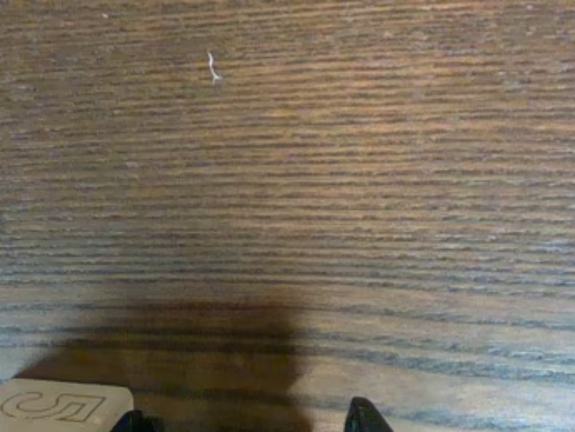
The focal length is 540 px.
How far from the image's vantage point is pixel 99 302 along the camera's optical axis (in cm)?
11.4

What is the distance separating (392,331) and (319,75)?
0.178 ft

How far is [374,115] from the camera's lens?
11.3 centimetres

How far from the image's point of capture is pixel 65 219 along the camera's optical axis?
0.114 meters

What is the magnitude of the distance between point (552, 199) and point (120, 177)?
8.8 centimetres

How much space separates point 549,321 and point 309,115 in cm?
6.3

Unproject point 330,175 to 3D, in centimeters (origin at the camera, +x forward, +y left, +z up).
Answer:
(11.3, -0.9, 0.8)

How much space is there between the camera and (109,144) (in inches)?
4.47

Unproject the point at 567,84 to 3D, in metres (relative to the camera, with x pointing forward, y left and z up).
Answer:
(0.112, -0.054, 0.025)

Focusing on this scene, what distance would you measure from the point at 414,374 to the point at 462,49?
0.217 feet

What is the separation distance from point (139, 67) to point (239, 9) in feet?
0.078

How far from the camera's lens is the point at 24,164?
114mm

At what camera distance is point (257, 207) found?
113 millimetres

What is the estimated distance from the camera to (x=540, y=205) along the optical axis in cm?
11.2

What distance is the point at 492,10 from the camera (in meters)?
0.112

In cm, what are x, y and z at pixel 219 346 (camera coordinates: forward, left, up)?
(11.4, 1.5, -2.8)

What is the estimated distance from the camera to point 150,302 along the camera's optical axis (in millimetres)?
114

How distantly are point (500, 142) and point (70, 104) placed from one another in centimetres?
8.9
